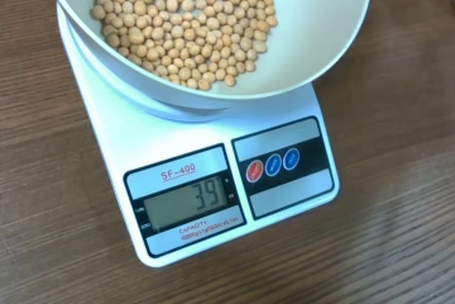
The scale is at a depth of 26.5 centimeters.
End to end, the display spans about 5.0 centimeters.
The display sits 26.0 centimeters from the camera.
